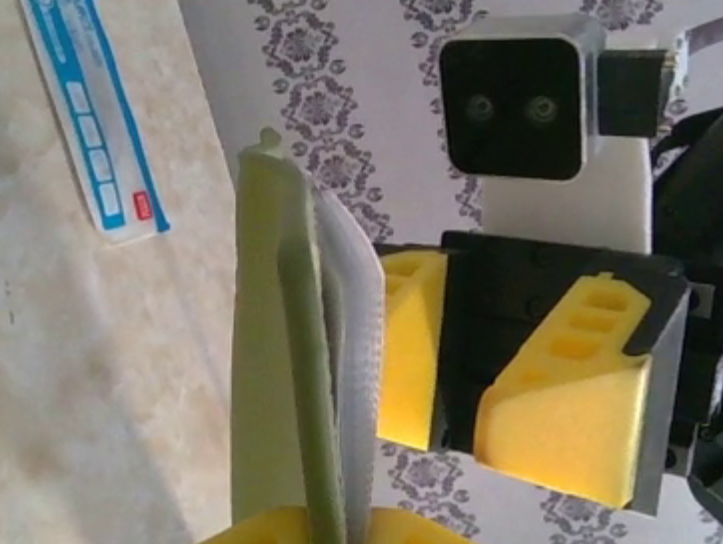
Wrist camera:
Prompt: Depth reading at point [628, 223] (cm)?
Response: 22.9 cm

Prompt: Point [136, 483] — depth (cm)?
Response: 41.5 cm

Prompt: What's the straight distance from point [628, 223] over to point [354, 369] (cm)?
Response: 16.8 cm

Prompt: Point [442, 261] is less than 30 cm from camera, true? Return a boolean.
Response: true

